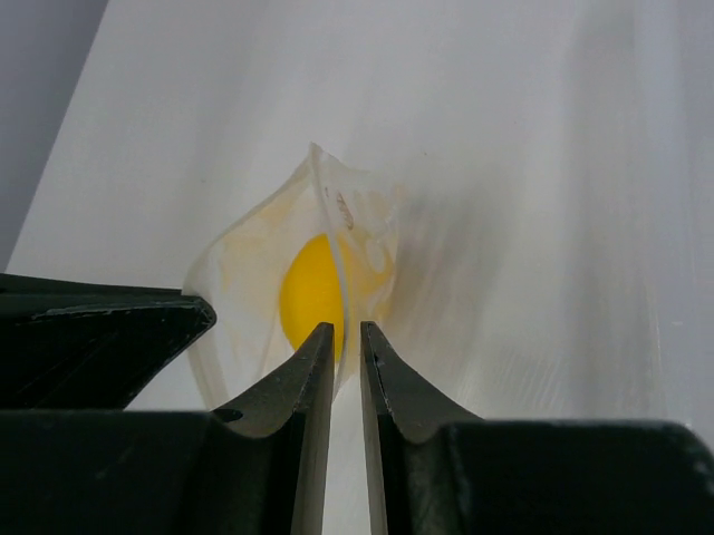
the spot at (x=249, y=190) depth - 37.6 centimetres
